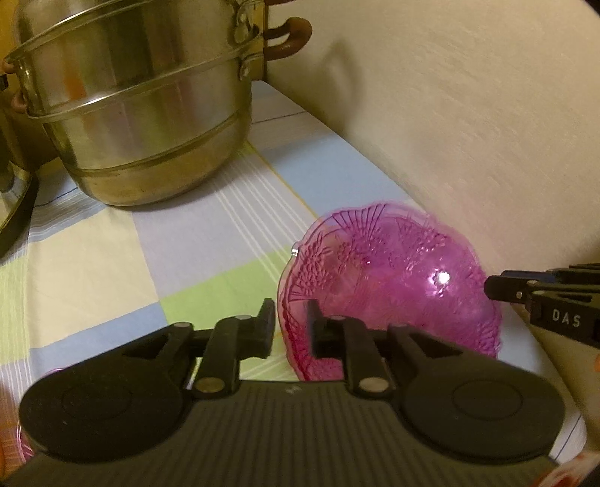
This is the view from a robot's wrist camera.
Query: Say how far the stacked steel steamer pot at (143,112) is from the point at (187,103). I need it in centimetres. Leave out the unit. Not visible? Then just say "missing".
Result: 4.1
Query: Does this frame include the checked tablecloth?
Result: yes
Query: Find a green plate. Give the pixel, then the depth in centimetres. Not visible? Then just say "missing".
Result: missing
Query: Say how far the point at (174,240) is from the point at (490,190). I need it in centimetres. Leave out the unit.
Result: 32.1
